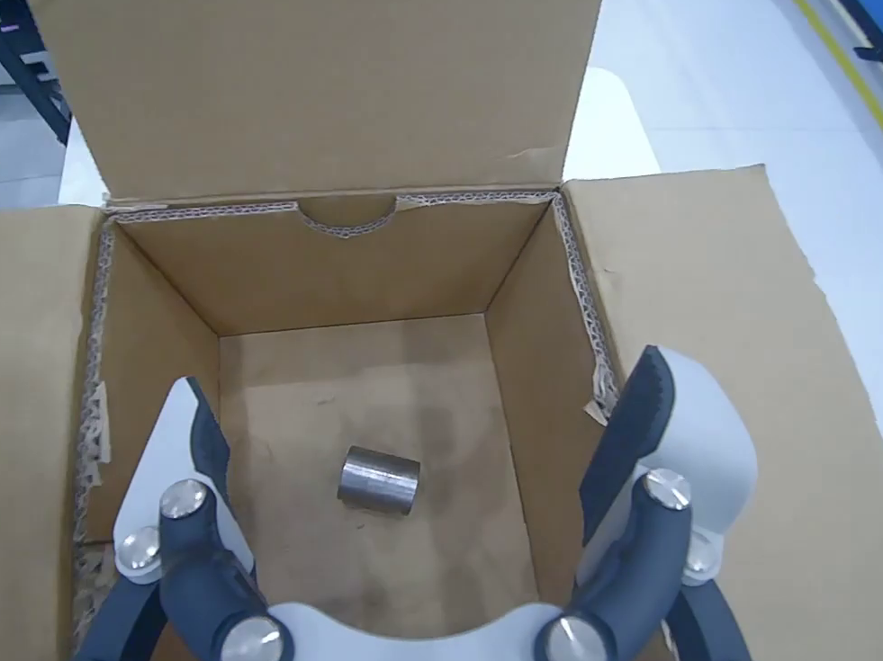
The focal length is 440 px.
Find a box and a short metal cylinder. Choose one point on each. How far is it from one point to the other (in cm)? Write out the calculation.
Box: at (341, 264), depth: about 26.7 cm
Short metal cylinder: at (380, 484), depth: about 28.7 cm
Difference in the image plane: about 14.2 cm
Depth difference = 28.7 - 26.7 = 2.0 cm
Distance = sqrt(difference in the image plane^2 + depth difference^2) = sqrt(14.2^2 + 2.0^2) = 14.3 cm
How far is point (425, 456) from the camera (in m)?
0.325
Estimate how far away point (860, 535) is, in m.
0.179
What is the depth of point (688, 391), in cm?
8.3
